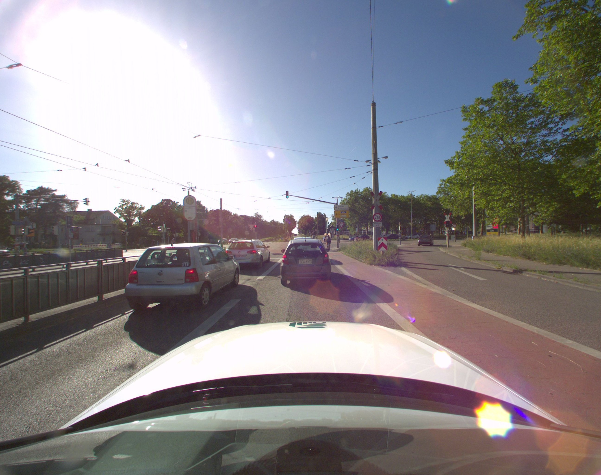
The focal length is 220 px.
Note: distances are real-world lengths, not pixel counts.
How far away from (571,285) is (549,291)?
156 centimetres

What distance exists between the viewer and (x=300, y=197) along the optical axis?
27.8 m

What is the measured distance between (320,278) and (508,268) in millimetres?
9333

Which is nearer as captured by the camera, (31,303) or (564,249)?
(31,303)

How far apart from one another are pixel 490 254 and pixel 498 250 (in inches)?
30.9

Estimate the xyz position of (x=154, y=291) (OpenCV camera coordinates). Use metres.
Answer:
(-3.06, 1.12, 4.58)

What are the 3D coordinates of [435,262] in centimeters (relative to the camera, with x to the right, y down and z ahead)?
(764, 152, 1318)

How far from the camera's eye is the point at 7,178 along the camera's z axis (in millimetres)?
57470

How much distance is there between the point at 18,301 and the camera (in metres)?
3.94

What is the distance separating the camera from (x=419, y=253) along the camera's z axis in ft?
62.6

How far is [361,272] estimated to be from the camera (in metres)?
9.82

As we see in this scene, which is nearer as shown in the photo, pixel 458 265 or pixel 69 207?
pixel 458 265

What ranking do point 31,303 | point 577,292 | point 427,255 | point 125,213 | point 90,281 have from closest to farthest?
point 31,303
point 90,281
point 577,292
point 427,255
point 125,213

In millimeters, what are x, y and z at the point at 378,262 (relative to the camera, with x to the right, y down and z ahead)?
(4013, 1420, 12323)

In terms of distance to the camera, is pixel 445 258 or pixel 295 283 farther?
pixel 445 258

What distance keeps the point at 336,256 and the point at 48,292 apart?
49.8ft

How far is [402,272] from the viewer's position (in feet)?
31.7

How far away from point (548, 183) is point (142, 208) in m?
80.9

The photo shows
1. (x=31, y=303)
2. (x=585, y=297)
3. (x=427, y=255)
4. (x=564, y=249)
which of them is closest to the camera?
(x=31, y=303)

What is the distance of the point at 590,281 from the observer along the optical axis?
6880 mm

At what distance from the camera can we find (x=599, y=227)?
4667cm

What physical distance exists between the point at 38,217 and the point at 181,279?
85.9m

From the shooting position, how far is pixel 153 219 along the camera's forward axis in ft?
213
